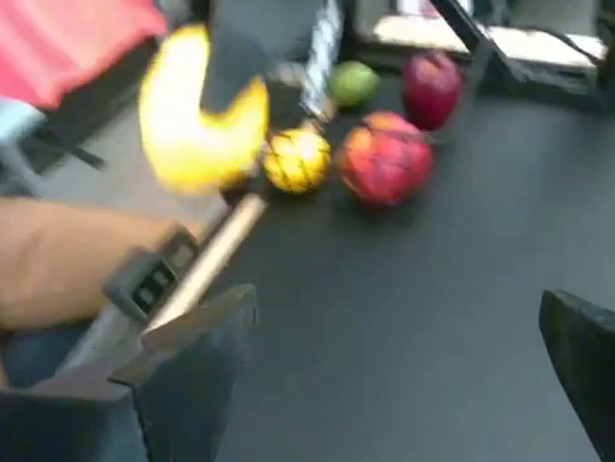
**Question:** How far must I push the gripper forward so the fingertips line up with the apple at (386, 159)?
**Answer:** 289 mm

